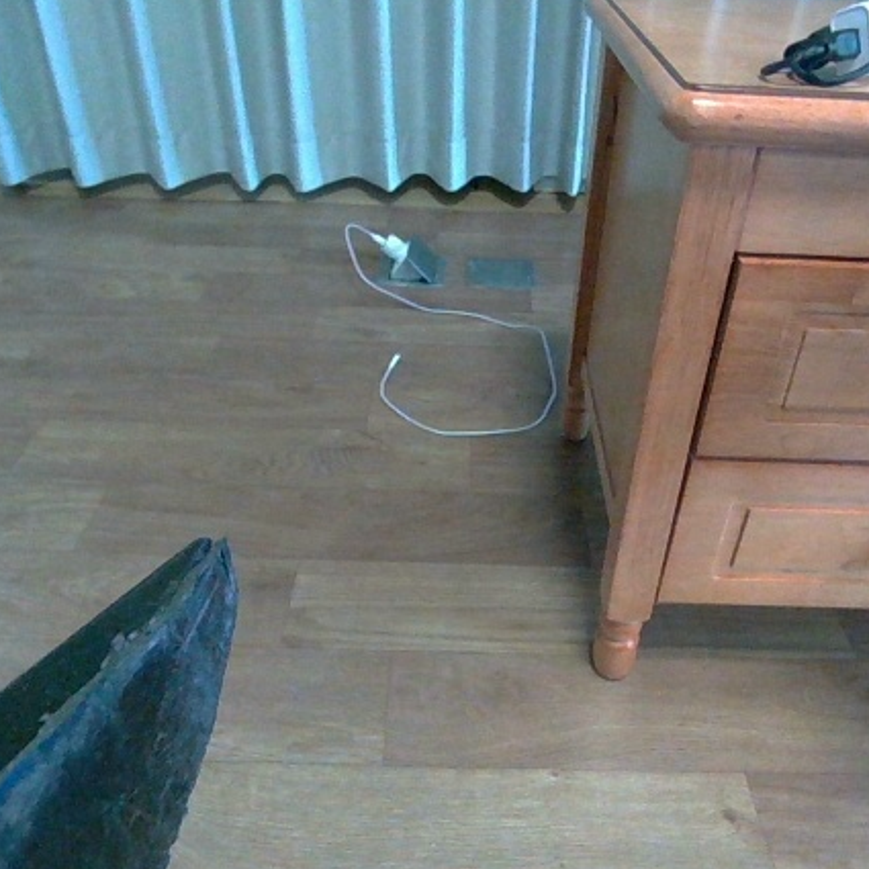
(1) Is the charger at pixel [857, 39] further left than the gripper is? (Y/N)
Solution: N.
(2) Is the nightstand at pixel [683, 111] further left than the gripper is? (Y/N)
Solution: N.
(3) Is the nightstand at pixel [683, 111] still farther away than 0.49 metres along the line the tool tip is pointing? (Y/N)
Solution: N.
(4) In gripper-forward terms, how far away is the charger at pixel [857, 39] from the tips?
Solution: 38.8 centimetres.
